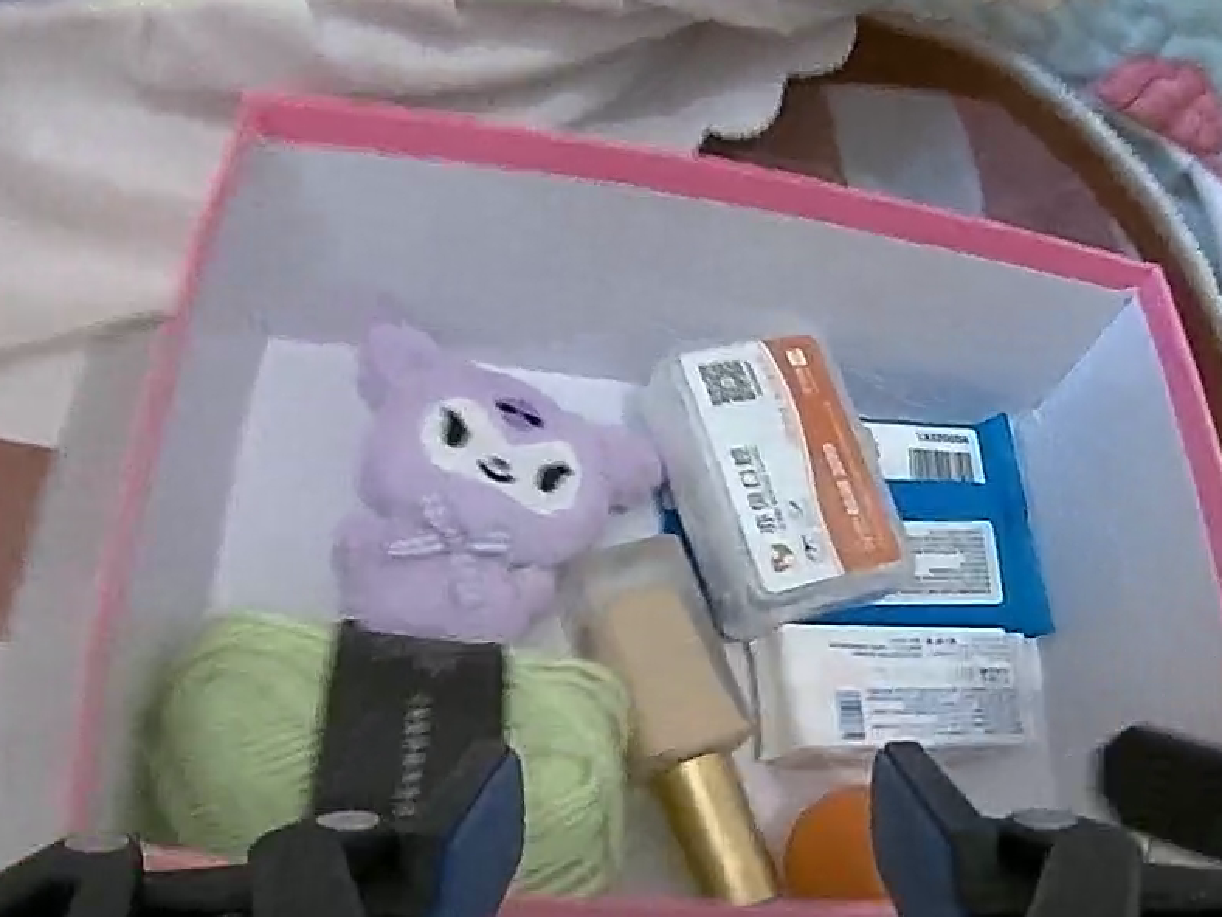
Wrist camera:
Would a left-to-right scan of this photo reach the gold cap @ (704, 804) before the purple plush toy?
1: no 2: yes
1
Which way does the gold cap @ (704, 804) slide in the picture if it's pulled away from the purple plush toy, right or left?
1: right 2: left
1
